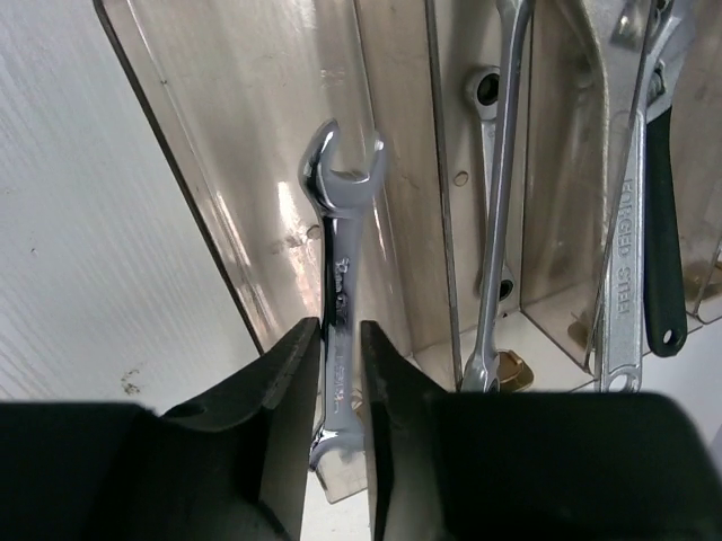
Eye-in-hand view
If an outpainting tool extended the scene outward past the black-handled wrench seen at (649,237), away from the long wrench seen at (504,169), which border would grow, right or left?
right

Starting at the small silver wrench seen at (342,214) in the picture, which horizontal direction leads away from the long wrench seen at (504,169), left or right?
left

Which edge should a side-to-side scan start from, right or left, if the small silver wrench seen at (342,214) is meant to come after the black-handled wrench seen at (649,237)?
right

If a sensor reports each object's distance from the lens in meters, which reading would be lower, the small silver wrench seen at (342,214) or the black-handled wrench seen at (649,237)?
the small silver wrench

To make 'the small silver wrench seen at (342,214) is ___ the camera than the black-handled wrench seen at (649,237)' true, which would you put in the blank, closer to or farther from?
closer to

